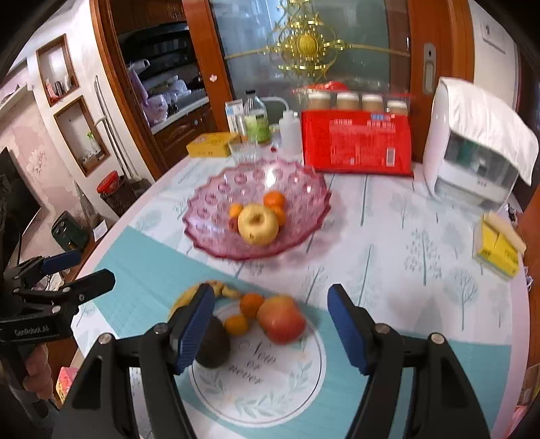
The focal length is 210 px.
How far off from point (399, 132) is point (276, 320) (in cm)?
47.8

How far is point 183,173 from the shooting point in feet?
2.060

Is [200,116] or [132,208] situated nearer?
[132,208]

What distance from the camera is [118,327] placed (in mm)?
302

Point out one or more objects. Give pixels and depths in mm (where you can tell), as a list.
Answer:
- pink glass bowl (209, 202)
- red apple (282, 319): 232 mm
- white plate (270, 388): 223 mm
- yellow apple (258, 220): 341 mm
- dark avocado (213, 348): 228 mm

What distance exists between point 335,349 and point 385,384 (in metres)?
0.240

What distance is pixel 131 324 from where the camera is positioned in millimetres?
306

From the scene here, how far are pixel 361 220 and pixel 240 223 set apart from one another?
23.7cm

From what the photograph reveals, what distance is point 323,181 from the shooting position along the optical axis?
0.372 meters

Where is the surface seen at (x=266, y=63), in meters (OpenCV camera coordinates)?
(-0.015, -0.555, 0.509)

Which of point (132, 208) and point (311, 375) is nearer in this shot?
point (311, 375)

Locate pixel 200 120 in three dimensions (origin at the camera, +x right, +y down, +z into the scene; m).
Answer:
(-0.605, -0.960, 1.507)

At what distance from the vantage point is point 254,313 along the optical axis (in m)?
0.276

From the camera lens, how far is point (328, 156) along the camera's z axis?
453 millimetres

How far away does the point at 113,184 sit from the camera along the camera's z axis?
3.606 ft

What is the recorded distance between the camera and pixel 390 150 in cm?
40.6

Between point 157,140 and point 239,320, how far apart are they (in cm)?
144.1

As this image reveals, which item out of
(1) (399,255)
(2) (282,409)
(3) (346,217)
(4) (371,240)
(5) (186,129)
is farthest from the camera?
(5) (186,129)
